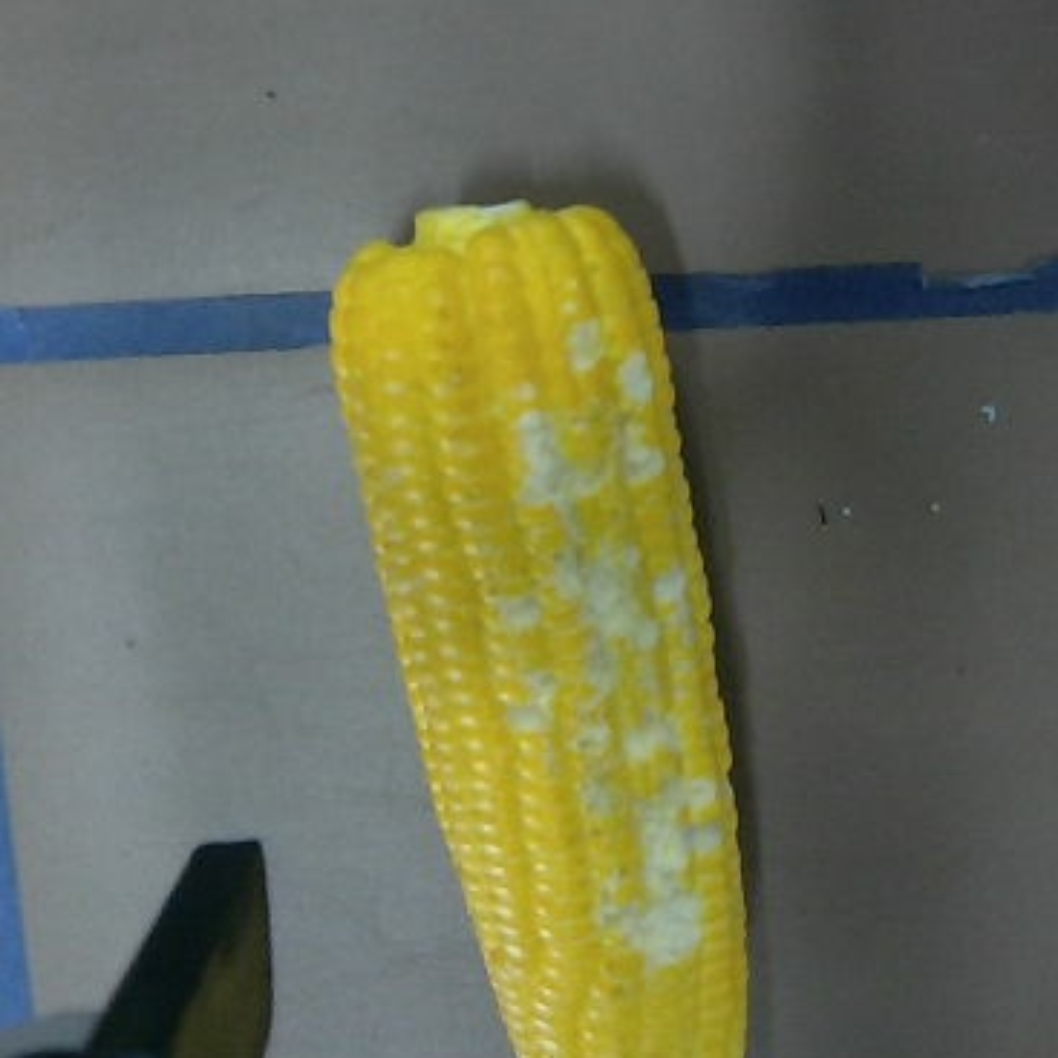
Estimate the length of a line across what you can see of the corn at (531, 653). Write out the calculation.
True size ≈ 4.8 cm
Edge pixels: (403, 681), (708, 615)
Apparent size = √((708 - 403)² + (681 - 615)²) = 312 px
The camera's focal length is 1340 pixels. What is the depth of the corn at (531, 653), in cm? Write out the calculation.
Depth = focal length × true size / apparent size = 1340 × 4.8 / 312 = 20.6 cm
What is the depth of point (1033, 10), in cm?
22.4
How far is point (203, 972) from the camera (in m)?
0.120
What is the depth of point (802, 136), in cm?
22.8
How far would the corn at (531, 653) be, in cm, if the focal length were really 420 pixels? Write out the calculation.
Depth = focal length × true size / apparent size = 420 × 4.8 / 312 = 6.5 cm
